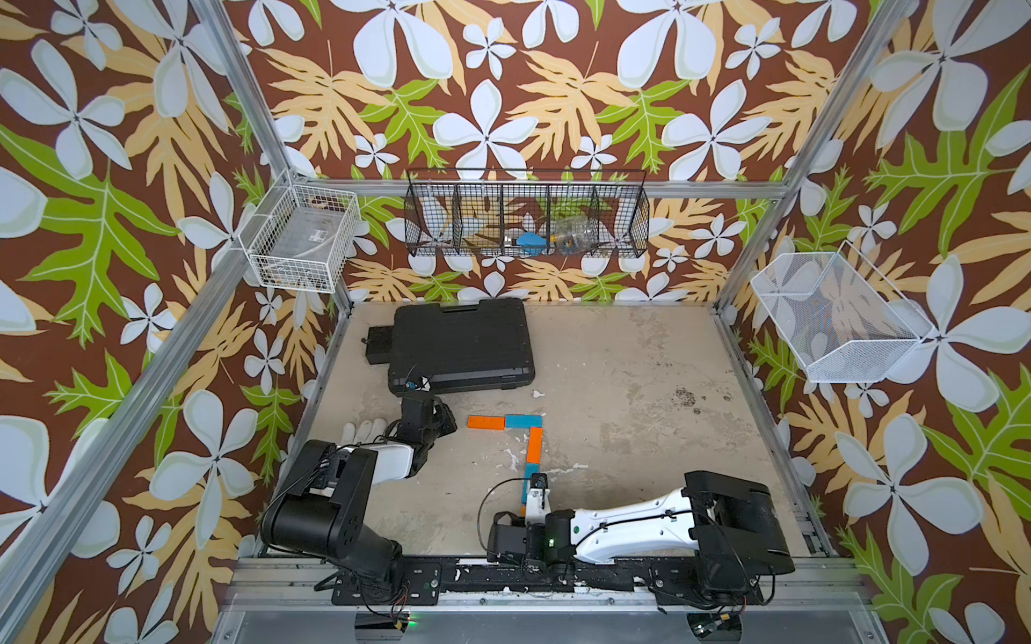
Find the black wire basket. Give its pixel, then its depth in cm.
(479, 212), 98.3 cm
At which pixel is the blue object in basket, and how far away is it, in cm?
(533, 243), 94.6 cm
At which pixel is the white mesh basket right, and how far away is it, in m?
(842, 323), 0.809 m
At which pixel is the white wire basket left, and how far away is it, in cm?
(296, 238), 86.5 cm
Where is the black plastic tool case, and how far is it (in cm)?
(428, 350), 102.3 cm
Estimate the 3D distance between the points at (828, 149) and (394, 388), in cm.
112.7
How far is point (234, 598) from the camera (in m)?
0.739
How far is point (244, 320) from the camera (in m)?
0.797
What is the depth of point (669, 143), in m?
0.886
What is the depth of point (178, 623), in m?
0.631
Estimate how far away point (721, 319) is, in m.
1.253
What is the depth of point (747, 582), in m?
0.756
